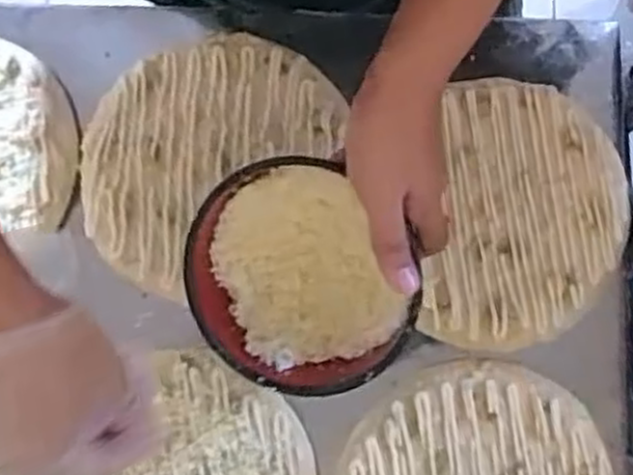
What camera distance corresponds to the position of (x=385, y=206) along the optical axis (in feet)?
1.378

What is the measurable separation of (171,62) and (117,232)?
0.437 feet

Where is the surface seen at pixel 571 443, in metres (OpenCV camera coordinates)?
(0.178, 0.142, 0.534)

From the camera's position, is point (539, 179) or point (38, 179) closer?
point (539, 179)

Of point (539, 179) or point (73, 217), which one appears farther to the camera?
point (73, 217)

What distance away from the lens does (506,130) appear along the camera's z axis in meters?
0.559

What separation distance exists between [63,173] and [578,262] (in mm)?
393

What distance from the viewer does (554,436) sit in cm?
53.6

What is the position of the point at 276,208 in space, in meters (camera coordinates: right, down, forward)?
(-0.023, -0.021, 0.502)

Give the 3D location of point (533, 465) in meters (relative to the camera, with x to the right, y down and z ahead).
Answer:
(0.152, 0.156, 0.539)

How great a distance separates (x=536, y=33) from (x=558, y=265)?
19.2 centimetres

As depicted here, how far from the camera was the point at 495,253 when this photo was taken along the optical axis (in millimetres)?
554

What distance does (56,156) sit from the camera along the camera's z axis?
2.046 ft

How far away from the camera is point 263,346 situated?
511mm

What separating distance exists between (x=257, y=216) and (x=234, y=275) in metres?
0.040

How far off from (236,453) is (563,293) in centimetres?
25.3

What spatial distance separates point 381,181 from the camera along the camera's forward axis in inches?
16.25

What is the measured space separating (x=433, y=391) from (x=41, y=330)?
271 mm

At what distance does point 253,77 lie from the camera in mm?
597

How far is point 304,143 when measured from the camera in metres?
0.591
